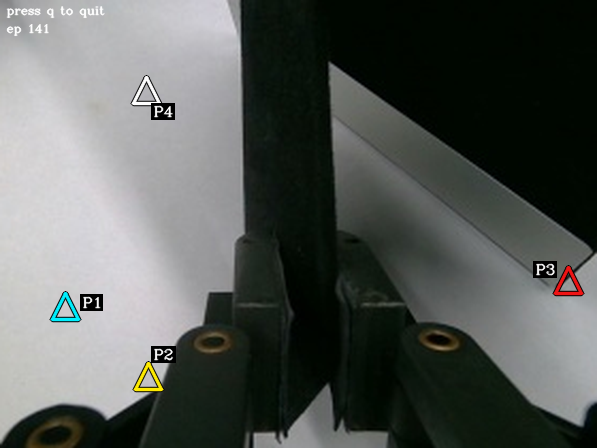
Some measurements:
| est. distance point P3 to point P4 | 17 centimeters |
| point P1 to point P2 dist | 4 centimeters |
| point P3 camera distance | 15 centimeters |
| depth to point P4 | 20 centimeters |
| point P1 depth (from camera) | 15 centimeters |
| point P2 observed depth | 14 centimeters |
